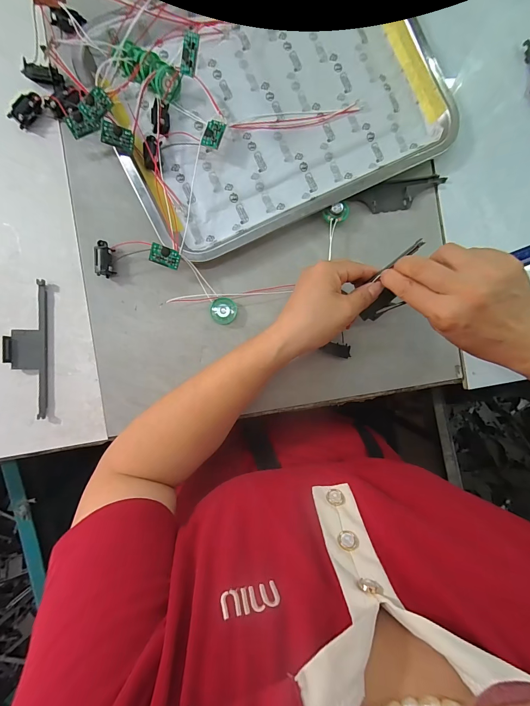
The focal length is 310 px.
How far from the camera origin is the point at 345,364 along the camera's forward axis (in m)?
0.35

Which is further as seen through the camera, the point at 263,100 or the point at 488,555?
the point at 263,100

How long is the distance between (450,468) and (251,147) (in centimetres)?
54.7

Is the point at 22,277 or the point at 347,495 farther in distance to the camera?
the point at 22,277

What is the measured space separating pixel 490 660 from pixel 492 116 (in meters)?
0.50

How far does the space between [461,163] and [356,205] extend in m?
0.14

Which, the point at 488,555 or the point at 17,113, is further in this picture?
the point at 17,113

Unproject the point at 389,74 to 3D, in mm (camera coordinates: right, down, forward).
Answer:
(142, -316, 354)

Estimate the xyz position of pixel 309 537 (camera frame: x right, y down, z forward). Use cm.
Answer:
(3.1, 12.6, 21.3)

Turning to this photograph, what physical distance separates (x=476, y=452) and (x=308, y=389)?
631 millimetres

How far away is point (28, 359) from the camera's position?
31.5cm

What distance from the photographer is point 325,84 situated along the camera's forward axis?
0.35 metres

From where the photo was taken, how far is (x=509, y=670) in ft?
0.48

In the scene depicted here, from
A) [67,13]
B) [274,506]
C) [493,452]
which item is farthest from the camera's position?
[493,452]

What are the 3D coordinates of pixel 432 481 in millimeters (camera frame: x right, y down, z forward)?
(143, 110, 268)

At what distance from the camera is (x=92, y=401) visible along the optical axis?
326 millimetres

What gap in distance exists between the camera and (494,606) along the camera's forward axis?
17.0 cm

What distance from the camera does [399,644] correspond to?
0.17m

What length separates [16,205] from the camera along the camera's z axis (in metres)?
0.32

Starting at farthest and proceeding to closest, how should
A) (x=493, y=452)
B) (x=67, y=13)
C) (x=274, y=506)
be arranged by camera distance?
(x=493, y=452), (x=67, y=13), (x=274, y=506)

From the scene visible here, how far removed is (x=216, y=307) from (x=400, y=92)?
0.32m

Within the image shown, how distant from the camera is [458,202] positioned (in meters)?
0.36

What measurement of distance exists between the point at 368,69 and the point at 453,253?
261 mm
